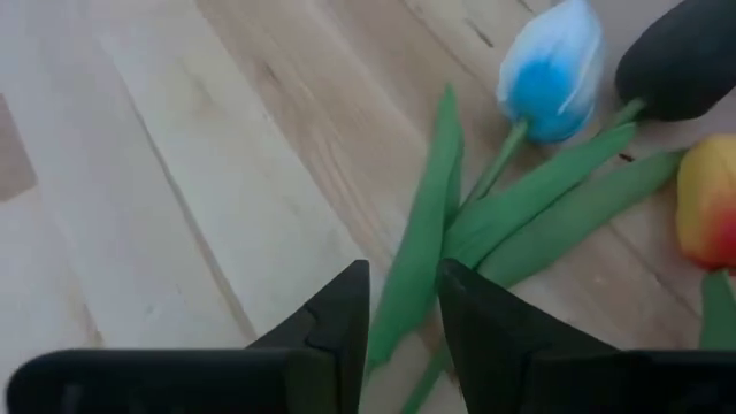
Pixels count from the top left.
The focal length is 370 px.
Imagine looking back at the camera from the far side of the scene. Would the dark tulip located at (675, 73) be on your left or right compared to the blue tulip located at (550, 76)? left
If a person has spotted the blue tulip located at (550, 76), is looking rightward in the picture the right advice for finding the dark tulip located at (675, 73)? yes
